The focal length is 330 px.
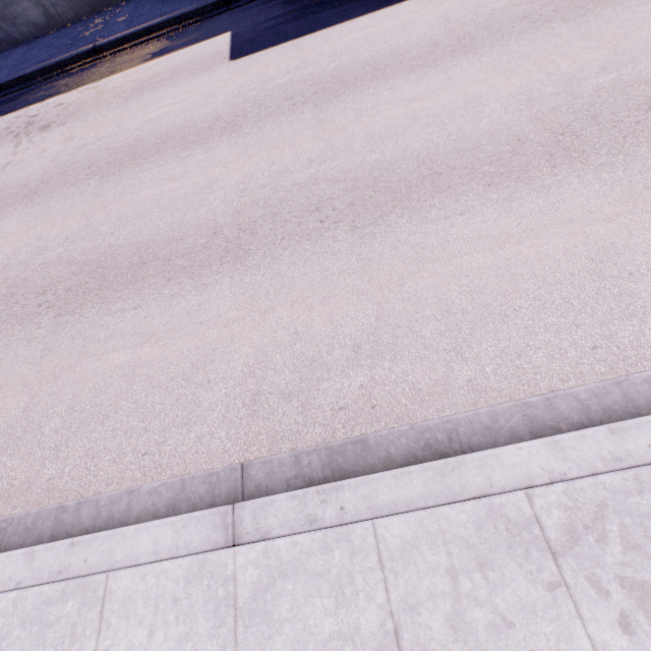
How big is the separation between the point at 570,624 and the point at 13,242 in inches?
395

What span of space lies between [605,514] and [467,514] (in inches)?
38.6

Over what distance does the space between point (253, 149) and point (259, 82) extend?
8.97 ft

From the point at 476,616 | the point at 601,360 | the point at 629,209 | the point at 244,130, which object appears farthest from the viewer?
the point at 244,130

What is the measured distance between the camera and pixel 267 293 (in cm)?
457

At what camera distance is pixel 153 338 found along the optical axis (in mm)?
4629

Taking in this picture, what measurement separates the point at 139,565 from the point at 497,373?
3878 millimetres

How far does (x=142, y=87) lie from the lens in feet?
30.8

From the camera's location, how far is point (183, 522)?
3047mm

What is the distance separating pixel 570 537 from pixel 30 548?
4878mm

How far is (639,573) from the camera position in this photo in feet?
7.38

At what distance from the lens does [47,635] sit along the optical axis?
2859mm

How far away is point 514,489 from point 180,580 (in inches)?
116

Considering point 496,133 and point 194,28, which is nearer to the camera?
point 496,133

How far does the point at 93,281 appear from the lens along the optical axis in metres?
5.56

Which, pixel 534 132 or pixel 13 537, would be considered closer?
pixel 13 537

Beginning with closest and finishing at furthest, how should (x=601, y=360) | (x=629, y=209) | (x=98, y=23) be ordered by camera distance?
(x=601, y=360)
(x=629, y=209)
(x=98, y=23)

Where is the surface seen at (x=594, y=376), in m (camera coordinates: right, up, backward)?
(2.60, -0.50, -3.15)

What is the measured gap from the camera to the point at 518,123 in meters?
5.14

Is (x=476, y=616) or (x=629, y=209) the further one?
(x=629, y=209)

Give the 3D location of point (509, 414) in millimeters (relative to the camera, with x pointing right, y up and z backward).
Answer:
(1740, -843, -3084)

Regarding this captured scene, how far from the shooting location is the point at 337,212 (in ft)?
16.6

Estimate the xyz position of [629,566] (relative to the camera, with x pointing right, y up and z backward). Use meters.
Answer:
(2.12, -1.68, -2.28)
